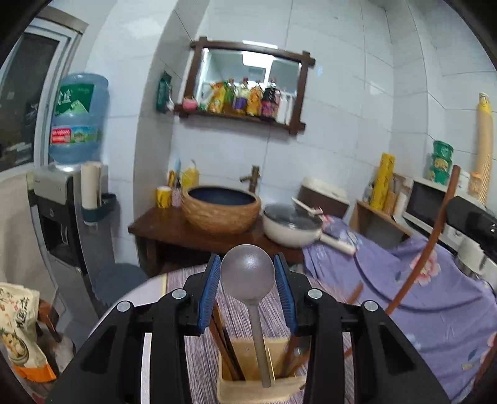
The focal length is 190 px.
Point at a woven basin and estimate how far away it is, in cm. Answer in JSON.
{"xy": [216, 209], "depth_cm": 74.8}
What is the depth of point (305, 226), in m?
0.773
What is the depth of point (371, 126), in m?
1.032
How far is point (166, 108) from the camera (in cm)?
78.4
